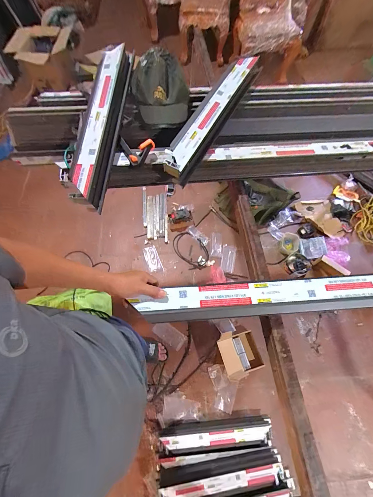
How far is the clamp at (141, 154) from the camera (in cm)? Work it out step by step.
Opposite edges: (120, 146), (155, 146)
Physical size ≈ 9.6 cm
Apparent size = 155 - 120 = 35 px
Focal length ≈ 230 px
Depth = focal length * physical size / apparent size = 230 * 9.6 / 35 = 63.1 cm
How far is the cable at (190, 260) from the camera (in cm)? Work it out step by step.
Opposite edges: (174, 236), (207, 263)
Physical size ≈ 27.8 cm
Apparent size = sqrt((207 - 174)^2 + (263 - 236)^2) = 43 px
Depth = focal length * physical size / apparent size = 230 * 27.8 / 43 = 148.7 cm
